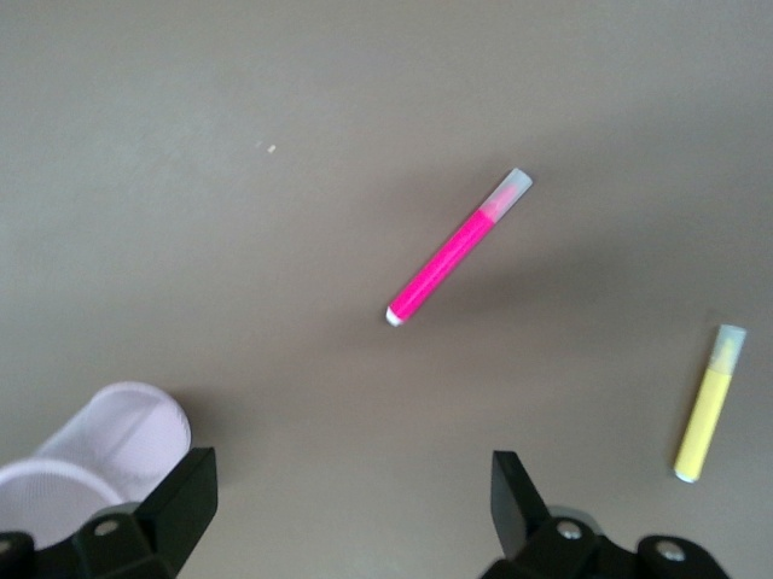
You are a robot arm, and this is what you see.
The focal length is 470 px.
Q: In image space from the wrist cam, does the gripper go up or down toward the slim magenta-pink marker pen at (468,235)?
A) up
B) down
A: A)
Q: How far are the gripper fingertips from the yellow pen at (718,376)?
A) 177 millimeters
B) 318 millimeters
A: B)
Q: How far away along the pointing direction is the slim magenta-pink marker pen at (468,235) from the gripper fingertips?
A) 160 millimeters
B) 352 millimeters
A: A)
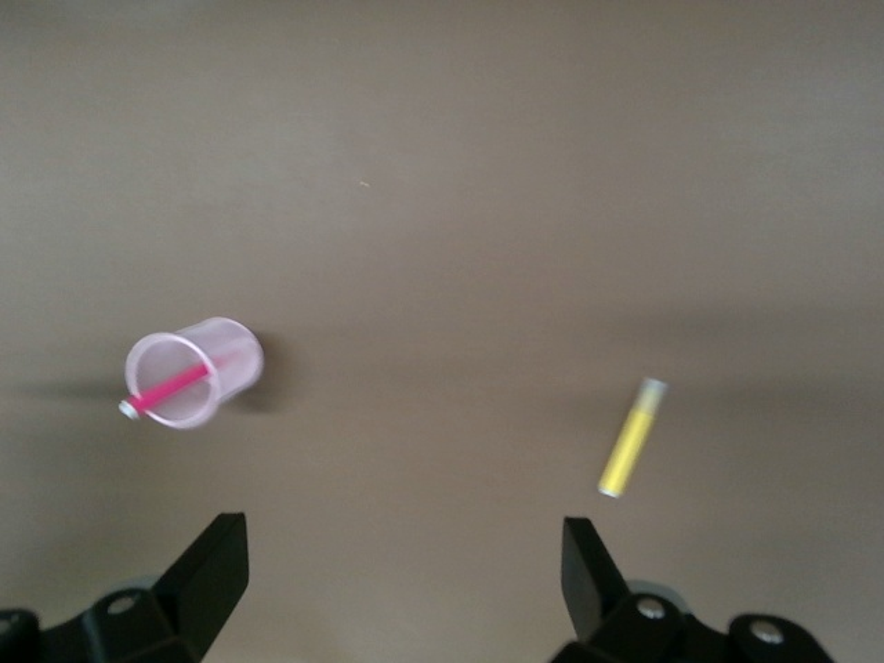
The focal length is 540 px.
Q: How far are the gripper fingertips from the yellow pen?
A) 861 millimeters
B) 216 millimeters
C) 431 millimeters
D) 1717 millimeters
A: C)
